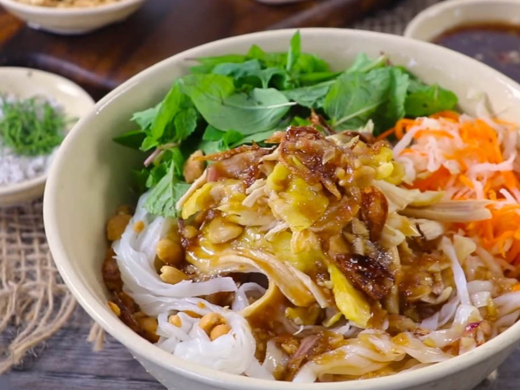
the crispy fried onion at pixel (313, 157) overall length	3 cm
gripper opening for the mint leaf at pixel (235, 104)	2 cm
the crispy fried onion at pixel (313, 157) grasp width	2 cm
